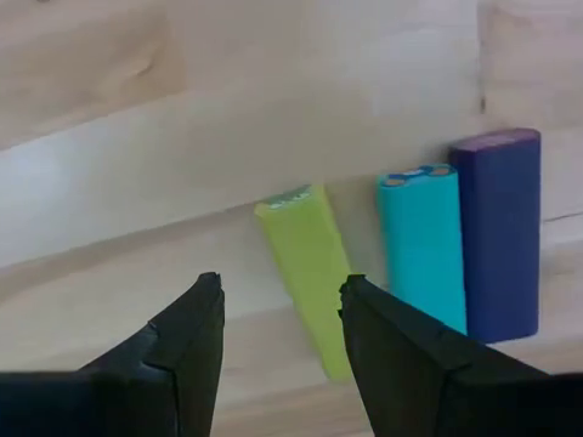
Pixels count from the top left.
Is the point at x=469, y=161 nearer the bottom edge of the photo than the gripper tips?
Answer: No.
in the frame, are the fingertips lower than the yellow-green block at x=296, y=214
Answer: Yes.
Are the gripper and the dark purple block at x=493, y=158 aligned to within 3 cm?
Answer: No.
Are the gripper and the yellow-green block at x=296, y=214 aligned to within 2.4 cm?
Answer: Yes.
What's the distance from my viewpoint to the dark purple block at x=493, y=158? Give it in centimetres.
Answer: 12.1 cm.
